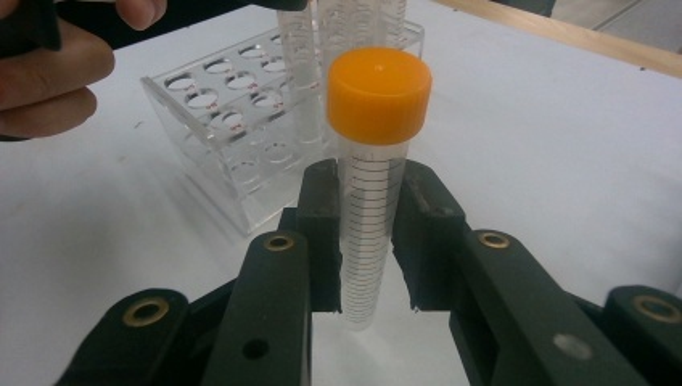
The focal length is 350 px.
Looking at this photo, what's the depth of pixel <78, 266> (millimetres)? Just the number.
200
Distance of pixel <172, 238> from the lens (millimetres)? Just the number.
210
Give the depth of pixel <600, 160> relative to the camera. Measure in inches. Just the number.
9.4
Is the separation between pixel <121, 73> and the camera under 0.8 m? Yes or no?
Yes
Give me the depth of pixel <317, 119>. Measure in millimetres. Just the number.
205
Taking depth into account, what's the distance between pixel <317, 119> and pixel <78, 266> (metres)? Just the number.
0.162
